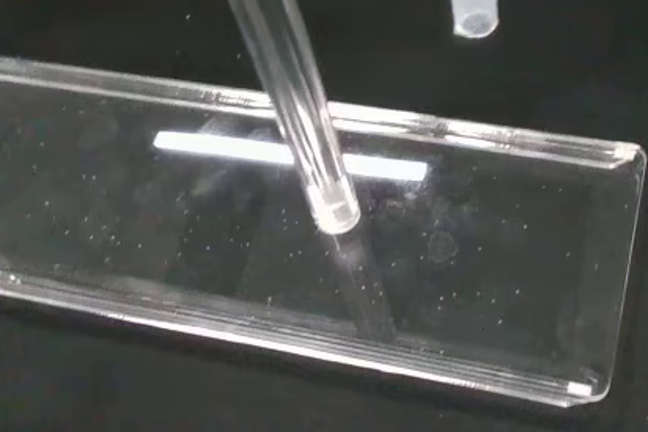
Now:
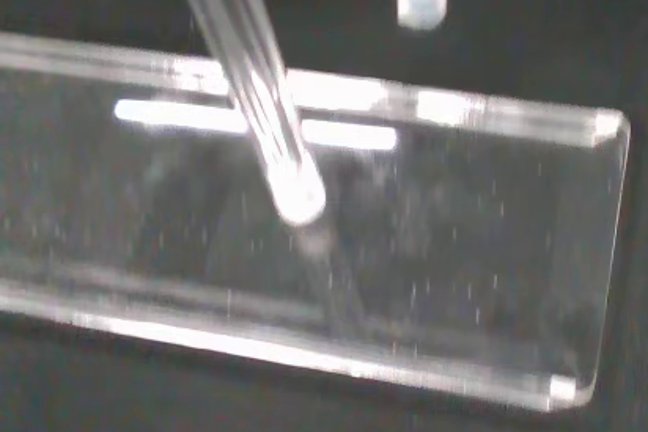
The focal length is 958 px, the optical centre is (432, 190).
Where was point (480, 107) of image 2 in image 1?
[507, 135]
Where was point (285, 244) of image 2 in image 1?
[320, 253]
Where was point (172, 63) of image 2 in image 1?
[220, 90]
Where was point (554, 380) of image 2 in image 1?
[572, 382]
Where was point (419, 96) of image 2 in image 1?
[449, 125]
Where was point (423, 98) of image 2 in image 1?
[453, 126]
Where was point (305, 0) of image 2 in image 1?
[345, 36]
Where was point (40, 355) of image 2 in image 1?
[92, 350]
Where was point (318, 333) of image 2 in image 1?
[351, 335]
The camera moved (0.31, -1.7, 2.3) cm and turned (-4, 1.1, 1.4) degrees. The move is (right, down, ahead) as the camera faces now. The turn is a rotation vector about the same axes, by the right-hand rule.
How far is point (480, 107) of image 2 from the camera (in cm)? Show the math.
In image 1: (507, 135)
Lens distortion: small
Corrected for the turn = (507, 135) rotated by (4, -1.1, -1.4) degrees = (487, 66)
Disparity in y = 66 - 107 = -41 px
Pixels from centre = 66 - 190 = -124 px
Depth = (focal length · move down - pixels from centre · move ahead) / disparity = (958 · (-1.7) - (-124) · 2.3) / (-41) = (-1628.6 - (-285.2)) / (-41) = -1343.4 / (-41) = 32.8 cm
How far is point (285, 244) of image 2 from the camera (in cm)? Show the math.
In image 1: (320, 253)
Lens distortion: small
Corrected for the turn = (320, 253) rotated by (4, -1.1, -1.4) degrees = (302, 189)
Disparity in y = 189 - 244 = -55 px
Pixels from centre = 189 - 190 = -1 px
Depth = (focal length · move down - pixels from centre · move ahead) / disparity = (958 · (-1.7) - (-1) · 2.3) / (-55) = (-1628.6 - (-2.3)) / (-55) = -1626.3 / (-55) = 29.6 cm
